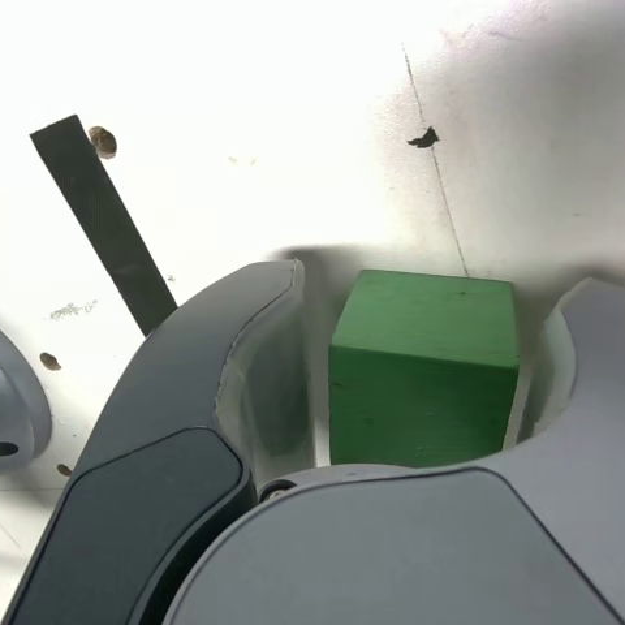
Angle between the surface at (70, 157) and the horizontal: 0°
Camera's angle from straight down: 35°
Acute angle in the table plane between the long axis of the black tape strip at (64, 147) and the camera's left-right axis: 68°
